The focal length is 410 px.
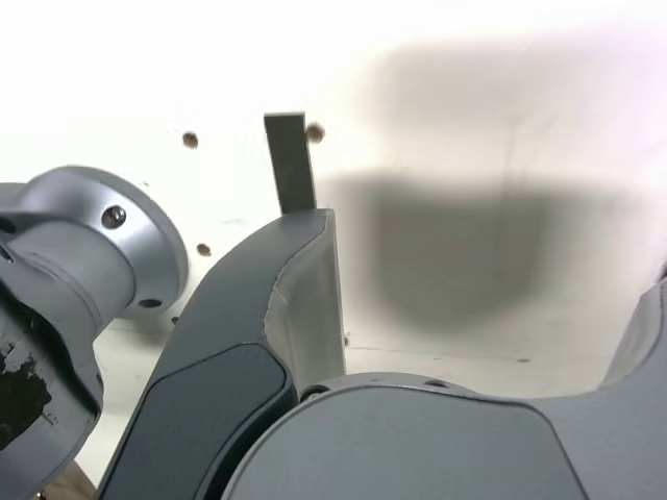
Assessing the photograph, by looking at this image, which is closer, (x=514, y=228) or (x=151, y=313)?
(x=514, y=228)

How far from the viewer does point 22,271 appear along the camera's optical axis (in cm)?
17.8

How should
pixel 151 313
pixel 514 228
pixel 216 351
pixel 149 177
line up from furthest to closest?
pixel 151 313, pixel 149 177, pixel 514 228, pixel 216 351

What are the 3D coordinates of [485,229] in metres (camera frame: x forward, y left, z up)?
(0.202, -0.077, 0.010)

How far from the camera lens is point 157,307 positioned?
0.257 m

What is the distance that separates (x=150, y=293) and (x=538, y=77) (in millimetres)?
232

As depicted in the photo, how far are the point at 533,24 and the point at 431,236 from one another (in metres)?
0.100

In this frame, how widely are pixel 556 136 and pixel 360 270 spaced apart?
0.376ft

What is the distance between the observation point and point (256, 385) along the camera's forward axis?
6.7cm

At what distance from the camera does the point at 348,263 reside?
22.8cm

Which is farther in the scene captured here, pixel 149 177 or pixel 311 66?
pixel 149 177

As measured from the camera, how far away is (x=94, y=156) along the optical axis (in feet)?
0.720

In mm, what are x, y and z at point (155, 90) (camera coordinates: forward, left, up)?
(193, 83, 77)

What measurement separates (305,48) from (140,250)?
0.470 ft

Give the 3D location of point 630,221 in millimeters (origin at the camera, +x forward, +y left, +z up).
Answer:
(187, -139, 14)

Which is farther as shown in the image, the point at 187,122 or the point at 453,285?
the point at 453,285

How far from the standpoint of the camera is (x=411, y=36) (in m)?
0.162

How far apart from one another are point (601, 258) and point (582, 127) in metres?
0.070

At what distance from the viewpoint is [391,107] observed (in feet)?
0.584

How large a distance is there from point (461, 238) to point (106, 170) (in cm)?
19.4

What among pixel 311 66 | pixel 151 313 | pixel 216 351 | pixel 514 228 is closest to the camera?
pixel 216 351

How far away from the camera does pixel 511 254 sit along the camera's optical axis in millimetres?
207

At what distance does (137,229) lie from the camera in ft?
0.744
